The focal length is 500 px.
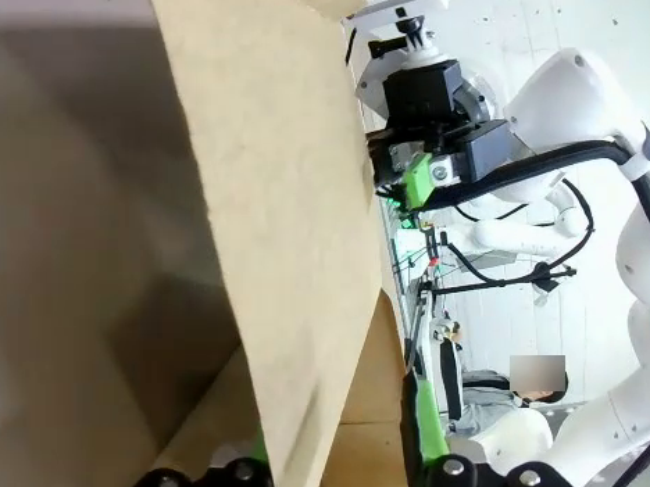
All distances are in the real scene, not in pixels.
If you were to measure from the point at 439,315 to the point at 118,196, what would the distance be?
2.165 meters

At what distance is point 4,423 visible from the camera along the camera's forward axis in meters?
0.143

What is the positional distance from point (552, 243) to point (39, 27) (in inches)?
68.92

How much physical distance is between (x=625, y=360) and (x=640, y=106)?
6.232 feet

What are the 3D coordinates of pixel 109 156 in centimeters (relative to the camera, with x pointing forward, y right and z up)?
(22.1, -10.2, 4.2)

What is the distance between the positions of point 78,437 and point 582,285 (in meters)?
3.562

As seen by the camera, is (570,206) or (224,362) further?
(570,206)

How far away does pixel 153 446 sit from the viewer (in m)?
0.220

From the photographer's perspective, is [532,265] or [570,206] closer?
[570,206]

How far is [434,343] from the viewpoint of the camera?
1.951 m

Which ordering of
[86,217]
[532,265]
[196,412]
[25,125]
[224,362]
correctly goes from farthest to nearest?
[532,265] > [224,362] > [196,412] > [86,217] > [25,125]

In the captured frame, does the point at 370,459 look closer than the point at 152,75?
No

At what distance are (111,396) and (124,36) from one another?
0.597 feet

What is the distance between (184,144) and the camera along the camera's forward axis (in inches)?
11.30

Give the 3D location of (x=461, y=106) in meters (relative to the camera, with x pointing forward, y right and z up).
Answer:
(0.371, 0.106, 0.107)

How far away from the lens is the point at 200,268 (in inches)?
11.33

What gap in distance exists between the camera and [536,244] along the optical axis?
167.8 cm

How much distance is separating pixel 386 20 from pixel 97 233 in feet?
0.934

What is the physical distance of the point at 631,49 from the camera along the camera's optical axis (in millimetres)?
2632

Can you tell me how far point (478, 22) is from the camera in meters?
2.799

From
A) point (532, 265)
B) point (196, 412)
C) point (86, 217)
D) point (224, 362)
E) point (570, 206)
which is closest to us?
point (86, 217)

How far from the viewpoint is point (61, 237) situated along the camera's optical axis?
7.35 inches

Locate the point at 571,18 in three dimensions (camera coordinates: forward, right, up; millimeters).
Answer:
(2662, 1536, 1410)
